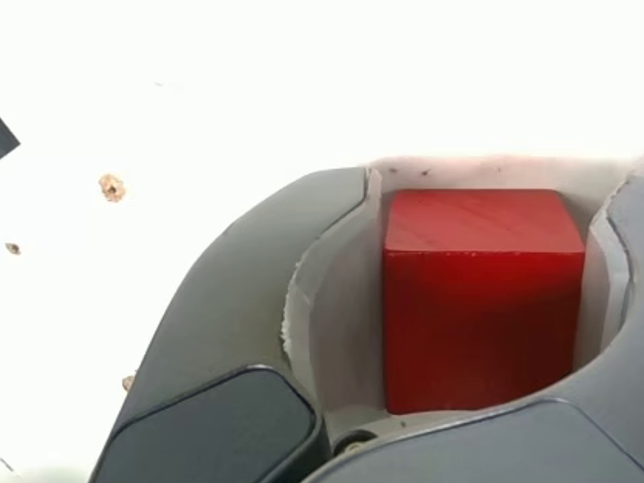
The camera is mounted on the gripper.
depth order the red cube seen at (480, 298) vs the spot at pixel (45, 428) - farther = The spot at pixel (45, 428).
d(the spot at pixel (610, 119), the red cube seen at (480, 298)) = 58 millimeters.
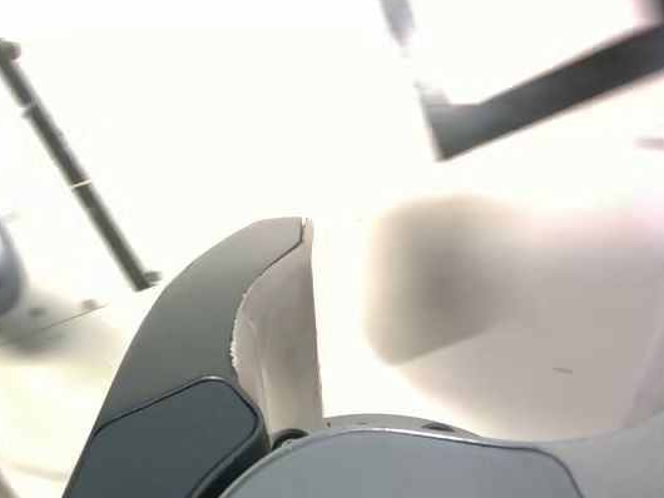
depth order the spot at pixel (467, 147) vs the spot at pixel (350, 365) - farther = The spot at pixel (350, 365).
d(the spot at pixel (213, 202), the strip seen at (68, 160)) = 90 millimeters.
